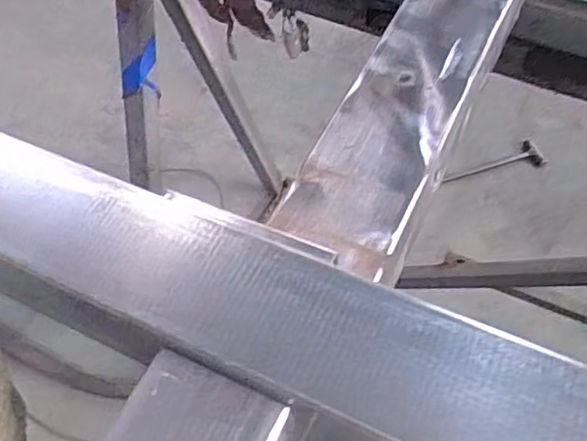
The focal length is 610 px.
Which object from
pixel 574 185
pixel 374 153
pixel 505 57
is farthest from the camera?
pixel 574 185

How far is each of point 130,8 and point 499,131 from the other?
879 mm

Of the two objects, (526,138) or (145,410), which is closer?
(145,410)

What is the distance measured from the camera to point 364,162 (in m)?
0.252

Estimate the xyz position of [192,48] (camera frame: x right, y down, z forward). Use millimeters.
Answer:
(-133, -226, 800)

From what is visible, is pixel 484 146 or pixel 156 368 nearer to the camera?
pixel 156 368

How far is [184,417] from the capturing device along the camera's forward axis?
159 mm

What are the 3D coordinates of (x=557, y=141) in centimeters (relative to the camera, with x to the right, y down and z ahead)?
(55.6, -16.7, 128.8)

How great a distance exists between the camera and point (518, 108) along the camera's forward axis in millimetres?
1257

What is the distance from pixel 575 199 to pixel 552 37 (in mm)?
882

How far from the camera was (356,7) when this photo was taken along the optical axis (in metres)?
0.521

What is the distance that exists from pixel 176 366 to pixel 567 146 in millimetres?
1279

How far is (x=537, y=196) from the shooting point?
123.3 cm

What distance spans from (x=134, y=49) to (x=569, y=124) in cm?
97.0

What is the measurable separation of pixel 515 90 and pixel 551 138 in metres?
0.153

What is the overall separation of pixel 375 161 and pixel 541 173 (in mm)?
1102

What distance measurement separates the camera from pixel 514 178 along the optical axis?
1253 mm

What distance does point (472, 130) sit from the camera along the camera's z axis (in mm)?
1271

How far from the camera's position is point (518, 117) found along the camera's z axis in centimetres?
127.3

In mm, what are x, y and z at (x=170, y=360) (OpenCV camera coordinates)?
(-34, 38, 167)

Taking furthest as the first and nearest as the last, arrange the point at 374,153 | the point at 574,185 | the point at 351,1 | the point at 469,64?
1. the point at 574,185
2. the point at 351,1
3. the point at 469,64
4. the point at 374,153

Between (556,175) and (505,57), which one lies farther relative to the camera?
(556,175)

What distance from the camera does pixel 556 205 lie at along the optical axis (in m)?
1.222
